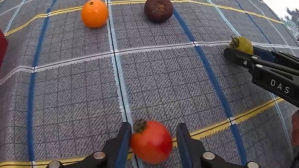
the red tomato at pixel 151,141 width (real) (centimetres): 3.3
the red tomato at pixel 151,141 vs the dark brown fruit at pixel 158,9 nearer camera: red tomato
